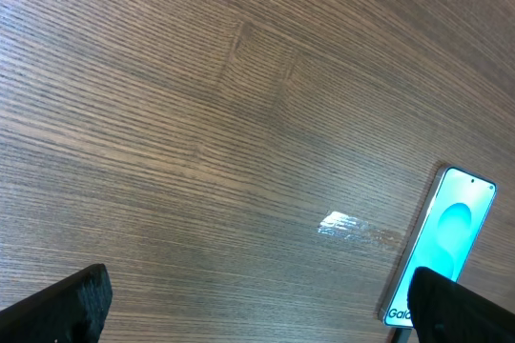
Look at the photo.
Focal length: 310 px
Tell me whether the phone is left or right of the end effector. Tell me briefly.

The phone? right.

Along the gripper's forward direction, how far do the fingertips have left to the phone? Answer in a sentence.

The phone is 15.3 centimeters ahead.

